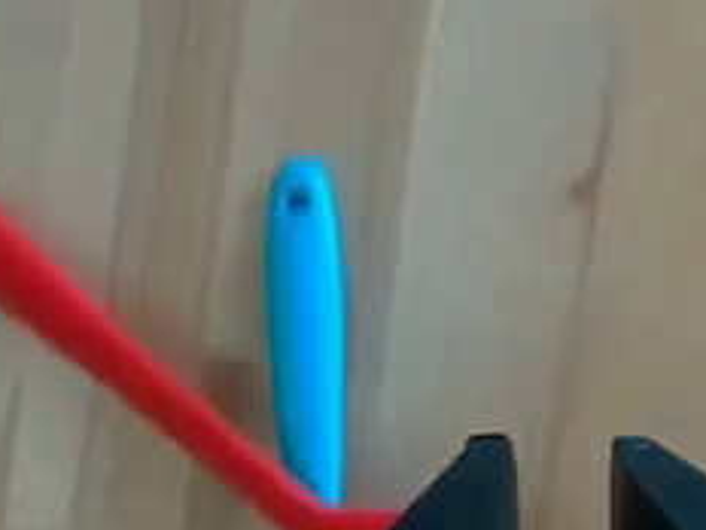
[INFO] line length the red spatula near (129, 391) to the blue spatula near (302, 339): 4.3 cm
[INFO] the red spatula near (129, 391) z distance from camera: 22.8 cm
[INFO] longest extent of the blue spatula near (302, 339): 7.4 cm
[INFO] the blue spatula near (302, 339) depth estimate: 22.5 cm
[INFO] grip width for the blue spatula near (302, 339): 1.7 cm
